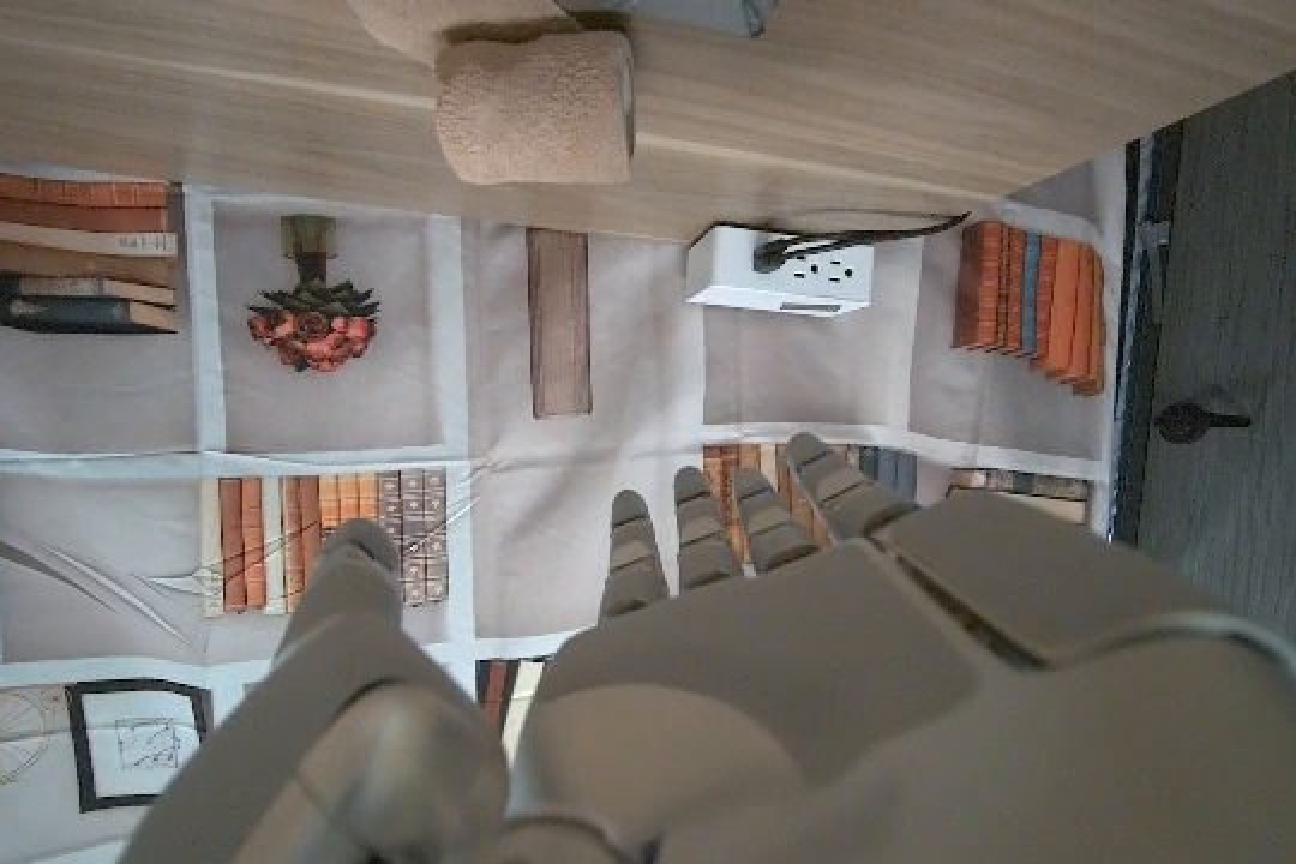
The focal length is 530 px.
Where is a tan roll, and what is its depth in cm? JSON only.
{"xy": [534, 99], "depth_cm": 20.4}
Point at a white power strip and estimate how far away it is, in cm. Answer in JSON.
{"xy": [817, 286], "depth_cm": 42.9}
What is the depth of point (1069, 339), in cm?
48.6
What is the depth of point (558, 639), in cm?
47.0
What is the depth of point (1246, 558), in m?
1.08
